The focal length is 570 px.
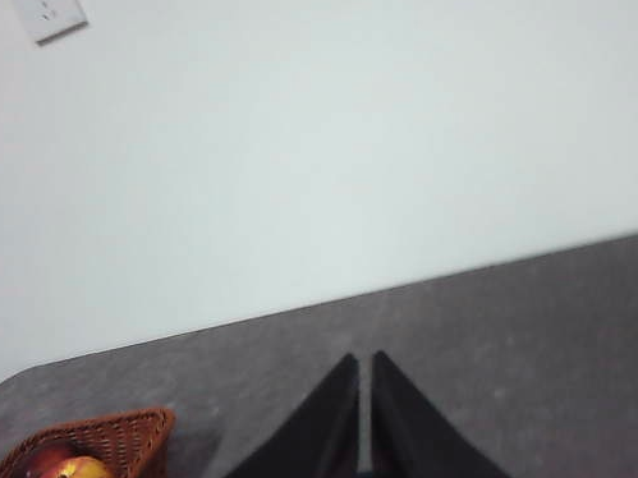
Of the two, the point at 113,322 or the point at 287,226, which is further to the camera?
the point at 113,322

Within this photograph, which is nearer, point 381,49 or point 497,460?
point 497,460

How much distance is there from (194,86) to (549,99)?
0.453 metres

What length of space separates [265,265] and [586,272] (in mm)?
436

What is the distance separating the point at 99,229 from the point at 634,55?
0.762 meters

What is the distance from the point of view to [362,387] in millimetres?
613

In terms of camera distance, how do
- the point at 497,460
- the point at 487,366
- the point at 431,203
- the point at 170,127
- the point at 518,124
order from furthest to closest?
1. the point at 170,127
2. the point at 431,203
3. the point at 518,124
4. the point at 487,366
5. the point at 497,460

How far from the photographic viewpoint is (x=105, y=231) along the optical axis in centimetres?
89.5

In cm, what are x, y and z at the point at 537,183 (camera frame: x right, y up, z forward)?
(27.7, 7.1, 71.4)

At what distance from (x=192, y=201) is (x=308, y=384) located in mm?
332

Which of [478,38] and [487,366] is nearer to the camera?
[487,366]

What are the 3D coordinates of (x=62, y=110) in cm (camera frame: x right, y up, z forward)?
(-35.8, 18.0, 83.8)

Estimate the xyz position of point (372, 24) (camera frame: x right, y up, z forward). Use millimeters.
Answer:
(65, 260, 696)

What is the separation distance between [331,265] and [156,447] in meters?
0.361

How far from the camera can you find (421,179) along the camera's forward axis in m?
0.748

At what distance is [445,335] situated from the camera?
25.48 inches

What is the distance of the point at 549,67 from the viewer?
66.3 cm

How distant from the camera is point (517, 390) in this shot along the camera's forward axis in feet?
1.703

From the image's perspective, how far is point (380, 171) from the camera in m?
0.758

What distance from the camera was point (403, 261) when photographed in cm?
79.4

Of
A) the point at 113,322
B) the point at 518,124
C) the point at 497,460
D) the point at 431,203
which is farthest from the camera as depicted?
the point at 113,322

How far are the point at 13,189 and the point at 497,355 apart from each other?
29.29 inches

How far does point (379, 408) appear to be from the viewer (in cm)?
9.9
